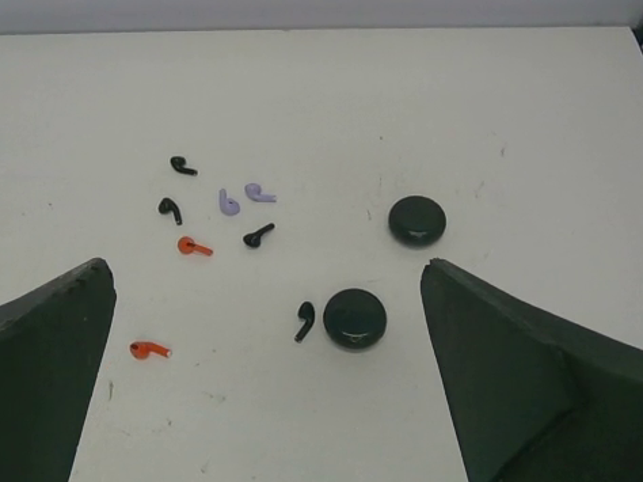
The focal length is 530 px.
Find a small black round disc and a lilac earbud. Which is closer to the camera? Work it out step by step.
Small black round disc: at (417, 217), depth ≈ 45.6 cm
Lilac earbud: at (254, 190), depth ≈ 51.1 cm
Depths: 45.6 < 51.1
Answer: small black round disc
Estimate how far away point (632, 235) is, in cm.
44.1
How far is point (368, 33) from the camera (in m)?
0.647
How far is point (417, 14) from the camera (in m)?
0.648
